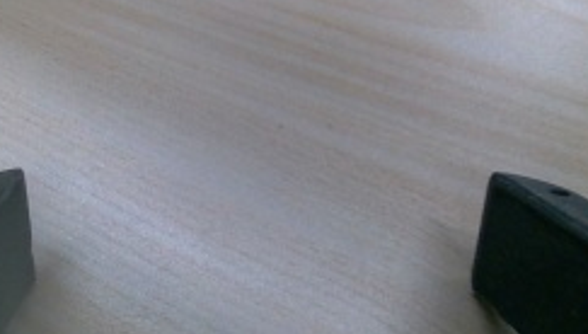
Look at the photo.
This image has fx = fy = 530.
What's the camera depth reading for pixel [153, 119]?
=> Approx. 11.5 centimetres
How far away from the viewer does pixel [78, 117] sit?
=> Approx. 11.2 centimetres
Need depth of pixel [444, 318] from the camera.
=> Approx. 10.4 centimetres
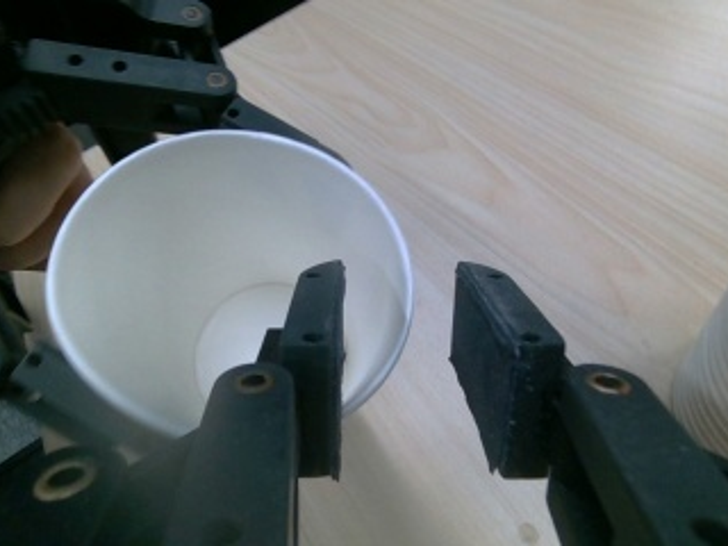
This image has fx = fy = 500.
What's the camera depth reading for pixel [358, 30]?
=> Approx. 37.7 centimetres
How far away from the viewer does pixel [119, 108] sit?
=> Approx. 12.2 centimetres
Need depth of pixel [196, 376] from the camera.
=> Approx. 13.5 centimetres
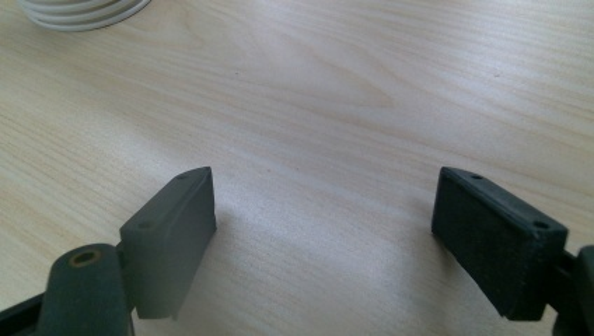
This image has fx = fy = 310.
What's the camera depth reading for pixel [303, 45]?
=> Approx. 14.9 centimetres
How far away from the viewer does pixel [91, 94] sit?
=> Approx. 13.5 centimetres
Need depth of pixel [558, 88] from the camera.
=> Approx. 13.4 centimetres
